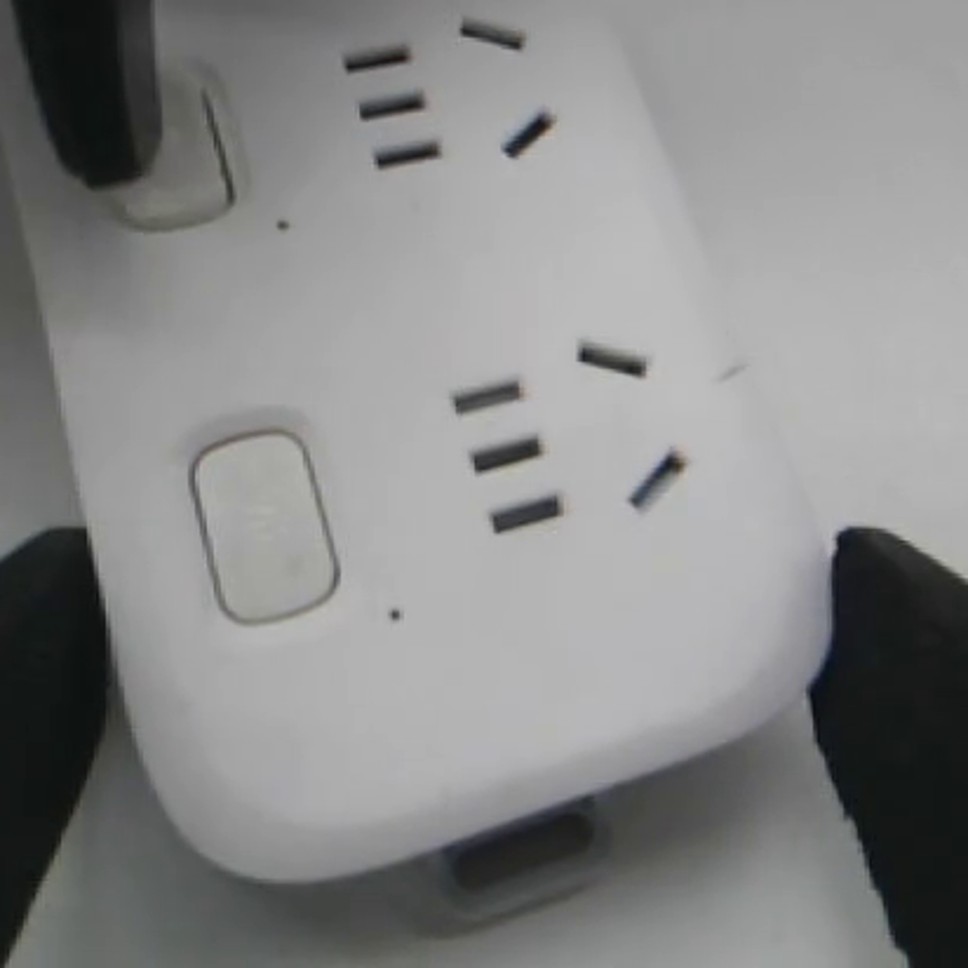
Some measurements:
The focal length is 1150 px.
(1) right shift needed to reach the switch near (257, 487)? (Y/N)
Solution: N.
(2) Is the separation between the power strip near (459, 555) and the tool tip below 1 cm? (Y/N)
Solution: N.
